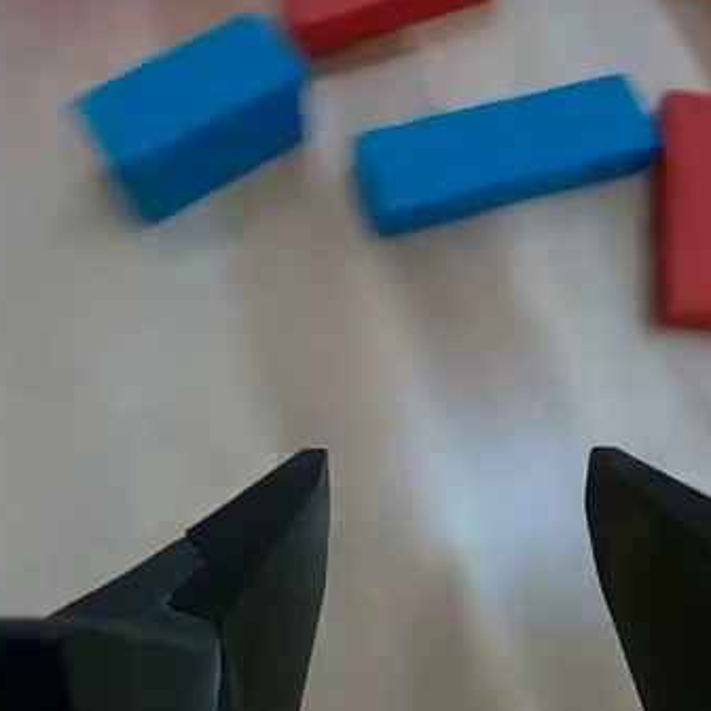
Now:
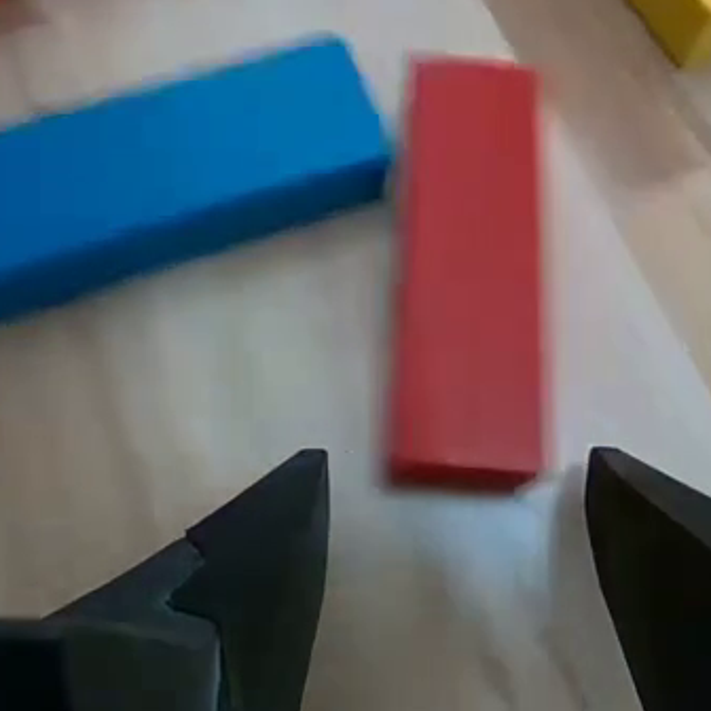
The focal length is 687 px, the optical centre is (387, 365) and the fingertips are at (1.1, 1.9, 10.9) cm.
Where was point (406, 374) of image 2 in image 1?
[675, 264]
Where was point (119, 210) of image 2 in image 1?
[513, 167]
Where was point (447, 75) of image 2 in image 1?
[690, 101]
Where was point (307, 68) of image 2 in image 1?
[605, 91]
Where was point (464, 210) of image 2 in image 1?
[703, 179]
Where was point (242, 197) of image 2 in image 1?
[578, 164]
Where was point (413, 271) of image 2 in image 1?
[670, 208]
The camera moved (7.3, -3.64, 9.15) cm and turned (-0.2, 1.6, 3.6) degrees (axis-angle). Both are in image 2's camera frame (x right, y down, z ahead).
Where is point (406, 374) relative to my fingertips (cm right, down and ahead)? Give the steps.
Match in image 1: (675, 264)
Lens distortion: small
Without the rotation = (675, 264) rotated by (0.2, -1.6, -3.6) degrees = (646, 246)
Shift in x = 646 − 406 = 240 px
Pixels from centre = 646 − 387 = 259 px
Depth = (focal length × move right − pixels from centre × move ahead) / shift = (687 × 7.3 − 259 × 9.15) / 240 = (5015.1 − 2369.85) / 240 = 2645.25 / 240 = 11.0 cm
Right of the camera = (x − centre x) × depth / focal length = (406 − 387) × 11.0 / 687 = 0.3 cm
Down from the camera = (y − centre y) × depth / focal length = (374 − 365) × 11.0 / 687 = 0.1 cm
Offset = (right, down, depth) − fingertips = (0.3, 0.1, 11.0) − (1.1, 1.9, 10.9) = (-0.8, -1.8, 0.1) cm
Would the fingertips close on that exact spot? maybe
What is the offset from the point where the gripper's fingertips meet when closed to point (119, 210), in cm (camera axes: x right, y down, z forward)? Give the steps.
Match in image 1: (513, 167)
Lens distortion: small
Without the rotation = (513, 167) rotated by (0.2, -1.6, -3.6) degrees = (481, 158)
Shift in x = 481 − 119 = 362 px
Pixels from centre = 481 − 387 = 94 px
Depth = (focal length × move right − pixels from centre × move ahead) / shift = (687 × 7.3 − 94 × 9.15) / 362 = (5015.1 − 860.1) / 362 = 4155 / 362 = 11.5 cm
Right of the camera = (x − centre x) × depth / focal length = (119 − 387) × 11.5 / 687 = -4.5 cm
Down from the camera = (y − centre y) × depth / focal length = (210 − 365) × 11.5 / 687 = -2.6 cm
Offset = (right, down, depth) − fingertips = (-4.5, -2.6, 11.5) − (1.1, 1.9, 10.9) = (-5.6, -4.5, 0.6) cm
Would the fingertips close on that exact spot? no
